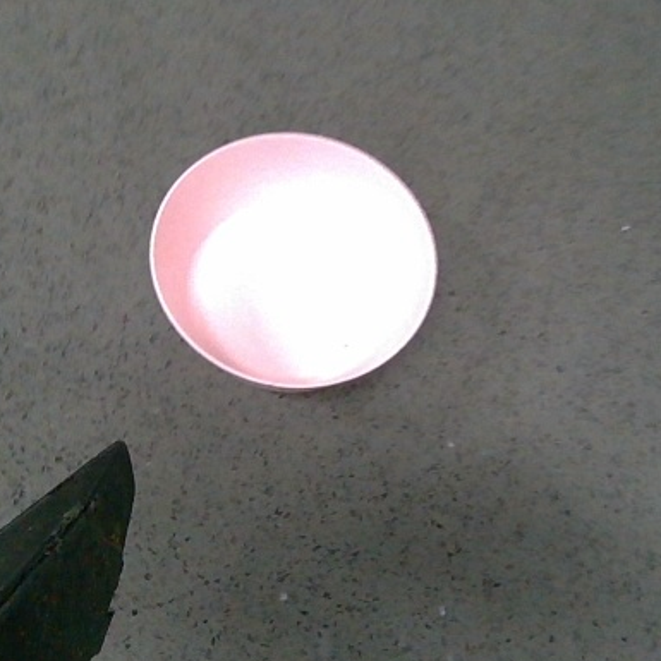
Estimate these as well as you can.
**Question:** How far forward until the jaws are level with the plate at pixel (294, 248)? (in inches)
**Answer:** 9.1 in ahead.

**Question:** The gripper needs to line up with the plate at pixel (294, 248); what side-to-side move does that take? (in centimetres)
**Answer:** About 3.4 cm to the left.

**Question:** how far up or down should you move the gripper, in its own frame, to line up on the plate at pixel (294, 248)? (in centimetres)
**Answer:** You'd move 7.4 cm down.

